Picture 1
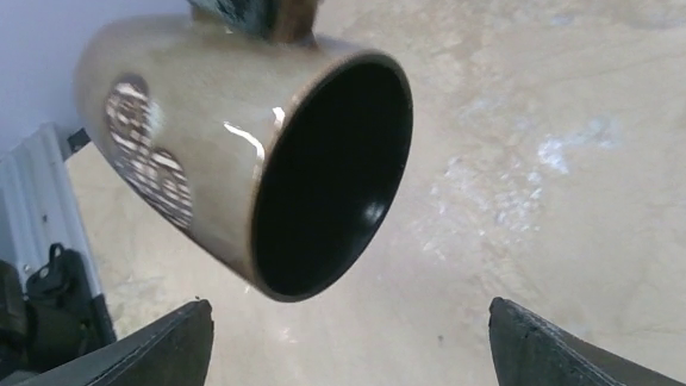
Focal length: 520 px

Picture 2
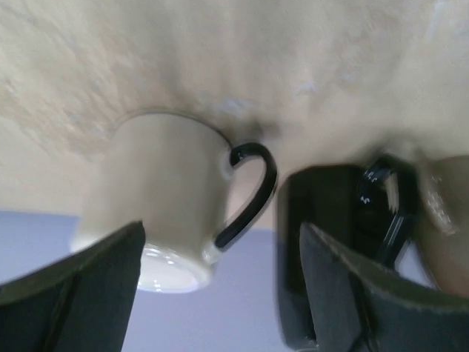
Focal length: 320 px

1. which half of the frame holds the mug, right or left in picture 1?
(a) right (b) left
b
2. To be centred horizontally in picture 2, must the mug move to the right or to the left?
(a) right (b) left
a
